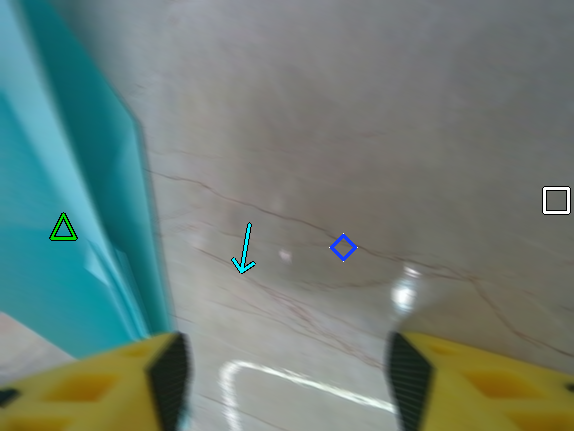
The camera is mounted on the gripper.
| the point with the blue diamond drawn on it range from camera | 91 mm |
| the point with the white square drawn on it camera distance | 64 mm |
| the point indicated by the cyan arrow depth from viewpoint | 114 mm |
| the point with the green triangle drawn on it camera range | 133 mm |
